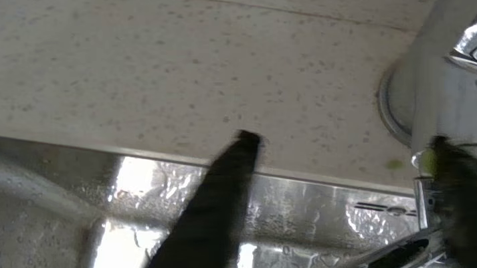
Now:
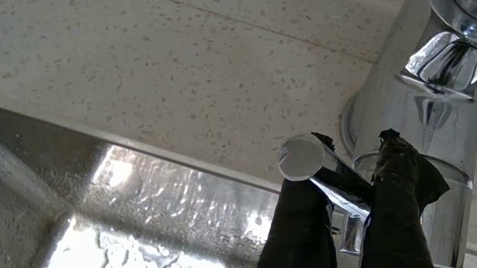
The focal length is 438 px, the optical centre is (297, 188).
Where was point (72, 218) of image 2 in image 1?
[106, 223]
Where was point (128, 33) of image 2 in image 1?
[140, 39]
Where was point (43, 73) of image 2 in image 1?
[63, 98]
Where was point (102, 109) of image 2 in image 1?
[131, 126]
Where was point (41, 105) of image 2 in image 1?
[69, 133]
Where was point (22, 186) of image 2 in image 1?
[54, 203]
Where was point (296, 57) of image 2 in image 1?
[320, 36]
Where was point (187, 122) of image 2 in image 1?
[221, 126]
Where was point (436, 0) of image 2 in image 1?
out of view
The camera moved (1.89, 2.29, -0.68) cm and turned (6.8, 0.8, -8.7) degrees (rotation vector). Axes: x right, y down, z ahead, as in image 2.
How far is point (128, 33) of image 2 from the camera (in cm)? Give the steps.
In image 1: (140, 39)
Lens distortion: small
Corrected for the turn = (140, 39) rotated by (-6.8, -0.8, 8.7) degrees = (159, 73)
Shift in y = 73 - 33 = 40 px
Pixels from centre = 73 - 188 = -115 px
Depth = (focal length * move down - pixels from centre * move ahead) / shift = (438 * 2.29 - (-115) * (-0.68)) / 40 = (1003.02 - 78.2) / 40 = 924.82 / 40 = 23.1 cm
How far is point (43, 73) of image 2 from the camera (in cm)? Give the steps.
In image 1: (63, 98)
Lens distortion: small
Corrected for the turn = (63, 98) rotated by (-6.8, -0.8, 8.7) degrees = (73, 116)
Shift in y = 116 - 73 = 43 px
Pixels from centre = 116 - 188 = -72 px
Depth = (focal length * move down - pixels from centre * move ahead) / shift = (438 * 2.29 - (-72) * (-0.68)) / 43 = (1003.02 - 48.96) / 43 = 954.06 / 43 = 22.2 cm
